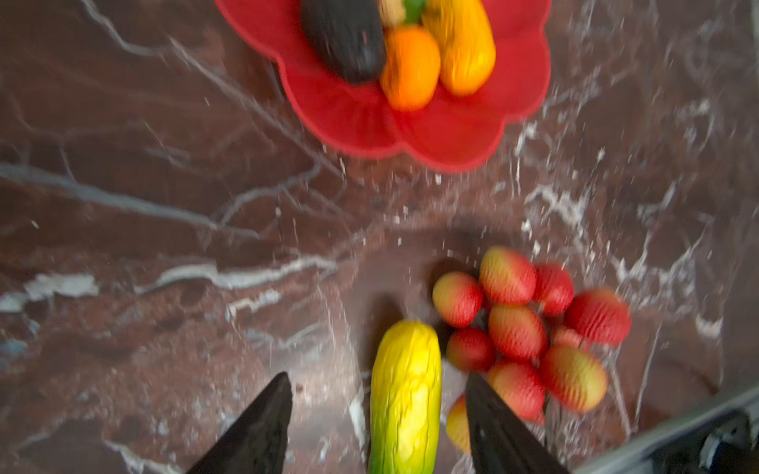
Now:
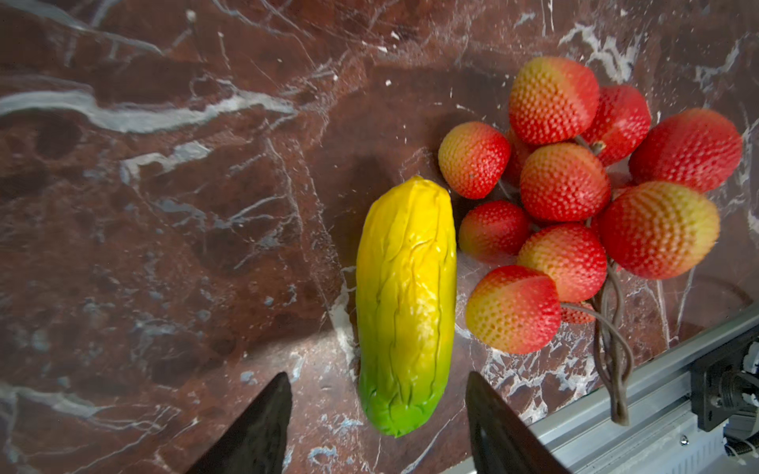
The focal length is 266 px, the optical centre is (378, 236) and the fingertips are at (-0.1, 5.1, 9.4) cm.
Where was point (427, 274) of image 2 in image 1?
[420, 399]
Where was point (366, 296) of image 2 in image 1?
[378, 407]
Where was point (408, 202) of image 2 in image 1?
[410, 345]
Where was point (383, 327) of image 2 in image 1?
[389, 432]
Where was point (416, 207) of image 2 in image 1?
[415, 349]
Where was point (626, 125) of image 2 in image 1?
[555, 297]
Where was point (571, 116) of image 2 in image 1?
[517, 294]
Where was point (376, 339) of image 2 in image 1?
[384, 439]
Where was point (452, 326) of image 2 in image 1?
[436, 433]
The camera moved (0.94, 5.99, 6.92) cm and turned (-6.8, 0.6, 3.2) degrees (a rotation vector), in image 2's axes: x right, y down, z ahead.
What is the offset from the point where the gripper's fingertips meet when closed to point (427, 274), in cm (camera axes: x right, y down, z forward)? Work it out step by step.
Match in image 1: (420, 399)
Lens distortion: small, but non-square pixels can throw off triangulation
Depth by eye ≈ 11.7 cm
Right of the camera = (x - centre x) * depth / focal length = (427 - 378) * 11.7 / 266 = 2.2 cm
Down from the camera = (y - centre y) * depth / focal length = (274 - 236) * 11.7 / 266 = 1.7 cm
From the fingertips = (right, down, depth) - fingertips = (2.2, 1.7, 11.7) - (-0.1, 5.1, 9.4) = (2.3, -3.4, 2.3) cm
Would closing now pinch that exact spot? no
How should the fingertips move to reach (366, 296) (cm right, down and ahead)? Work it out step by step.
Match in image 1: (378, 407)
Lens distortion: small, but non-square pixels can throw off triangulation
Depth by eye ≈ 12.4 cm
Right of the camera ≈ -0.6 cm
Down from the camera ≈ 2.6 cm
From the fingertips = (right, down, depth) - fingertips = (-0.6, 2.6, 12.4) - (-0.1, 5.1, 9.4) = (-0.5, -2.5, 3.0) cm
Would closing now pinch that exact spot? no
